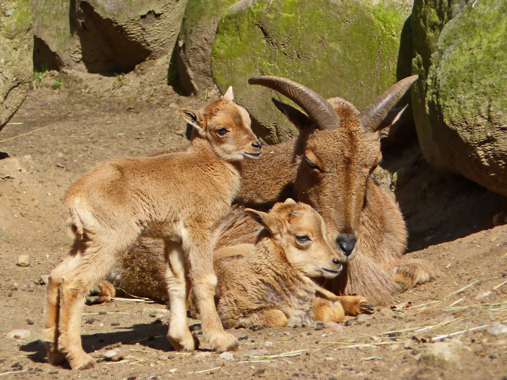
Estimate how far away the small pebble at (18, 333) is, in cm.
1128.1
